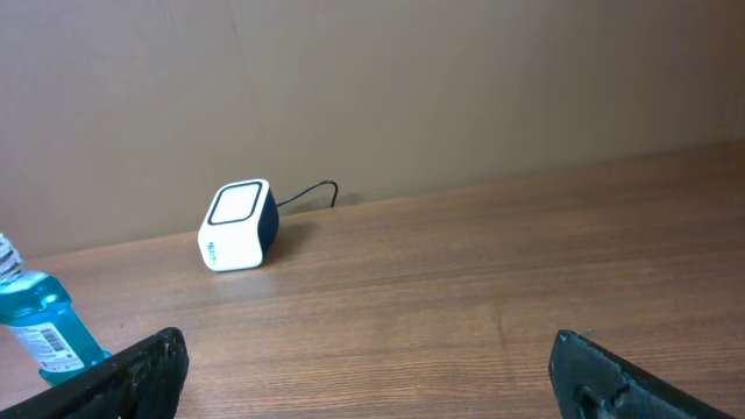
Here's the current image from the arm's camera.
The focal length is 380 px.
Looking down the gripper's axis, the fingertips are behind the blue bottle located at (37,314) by 17.2 cm.
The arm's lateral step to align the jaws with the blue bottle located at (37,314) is 27.6 cm left.
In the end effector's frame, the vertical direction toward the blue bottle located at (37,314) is down.
